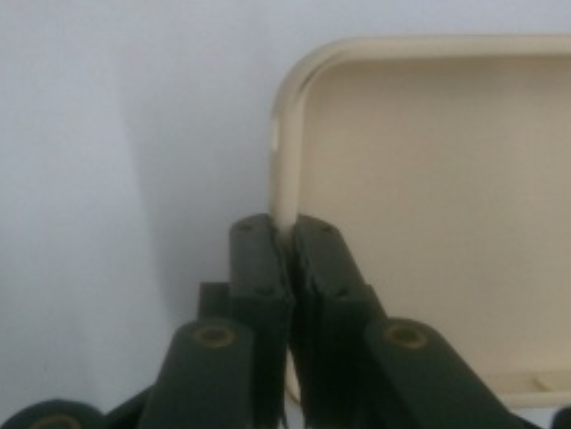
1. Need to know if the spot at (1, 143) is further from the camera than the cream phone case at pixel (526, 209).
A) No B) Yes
B)
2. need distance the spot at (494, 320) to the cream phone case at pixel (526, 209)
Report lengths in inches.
0.8 in.
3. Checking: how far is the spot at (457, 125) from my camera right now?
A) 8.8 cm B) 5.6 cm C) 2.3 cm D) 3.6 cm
A)
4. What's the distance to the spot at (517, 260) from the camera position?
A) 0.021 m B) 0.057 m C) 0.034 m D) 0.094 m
D)
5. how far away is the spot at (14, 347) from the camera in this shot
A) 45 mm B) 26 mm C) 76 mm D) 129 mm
D)
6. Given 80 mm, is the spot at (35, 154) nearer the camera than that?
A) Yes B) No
B)
